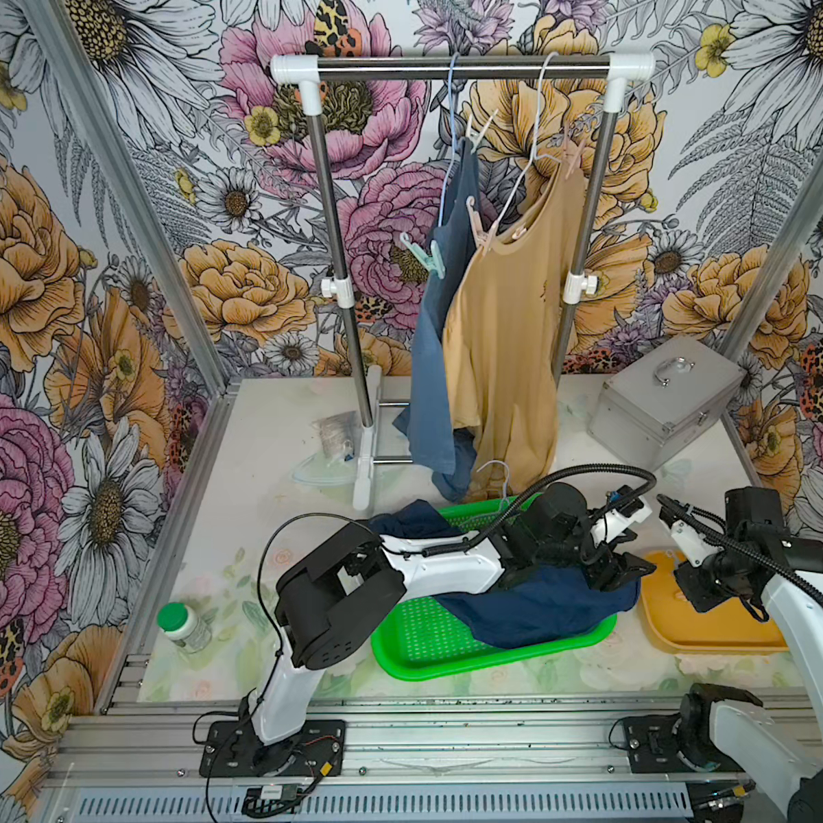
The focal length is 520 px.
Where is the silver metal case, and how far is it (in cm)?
(649, 413), 97.1 cm
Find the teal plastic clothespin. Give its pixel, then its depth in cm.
(432, 261), 63.2 cm
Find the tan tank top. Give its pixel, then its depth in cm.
(509, 291), 69.6 cm
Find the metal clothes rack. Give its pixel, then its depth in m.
(620, 71), 0.599 m
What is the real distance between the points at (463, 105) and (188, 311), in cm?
68.0
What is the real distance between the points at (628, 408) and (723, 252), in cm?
36.7
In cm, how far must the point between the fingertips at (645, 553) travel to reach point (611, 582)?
9.3
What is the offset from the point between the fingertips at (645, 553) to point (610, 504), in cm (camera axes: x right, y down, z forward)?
-8.1, -8.7, -9.2
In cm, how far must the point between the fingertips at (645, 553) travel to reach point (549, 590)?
15.5
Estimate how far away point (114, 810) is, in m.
0.708
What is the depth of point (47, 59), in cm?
73.9
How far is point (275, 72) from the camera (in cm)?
58.8
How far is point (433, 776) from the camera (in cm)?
73.5
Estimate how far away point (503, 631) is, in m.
0.849
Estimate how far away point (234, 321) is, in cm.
115.0
